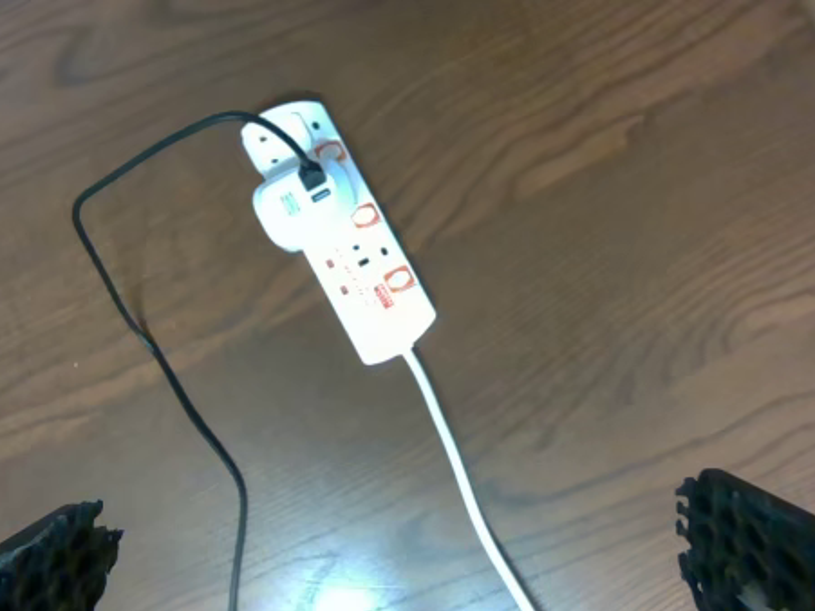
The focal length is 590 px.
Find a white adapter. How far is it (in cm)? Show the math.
Pixel: (324, 219)
Edges: (264, 112), (397, 354)
Size in the image = sqrt((397 - 264)**2 + (354 - 112)**2) = 276 px
Physical size ~ 20.7 cm
Depth = focal length * physical size / size in the image = 590 * 20.7 / 276 = 44.2 cm
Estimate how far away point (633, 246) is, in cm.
45.9
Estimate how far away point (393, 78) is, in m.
0.469
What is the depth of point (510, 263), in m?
0.460
